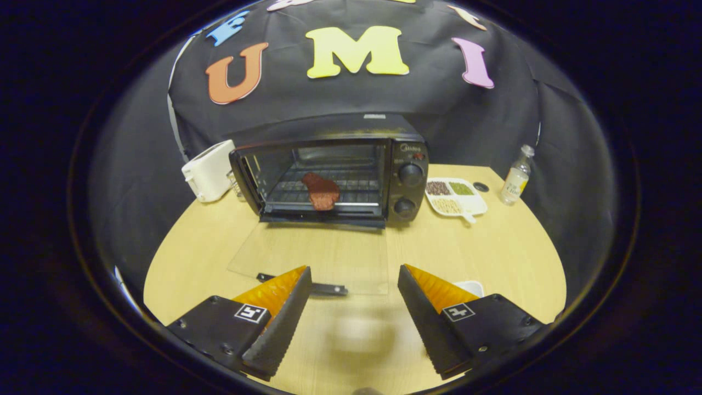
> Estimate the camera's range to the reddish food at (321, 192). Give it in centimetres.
The reddish food at (321, 192) sits about 34.0 centimetres away.
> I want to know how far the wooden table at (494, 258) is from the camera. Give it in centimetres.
The wooden table at (494, 258) sits about 25.2 centimetres away.
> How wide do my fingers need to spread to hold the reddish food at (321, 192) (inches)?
Roughly 2.4 inches.
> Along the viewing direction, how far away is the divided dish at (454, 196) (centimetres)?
39.8 centimetres or so.
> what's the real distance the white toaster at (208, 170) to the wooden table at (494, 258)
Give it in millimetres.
That's roughly 780 millimetres.
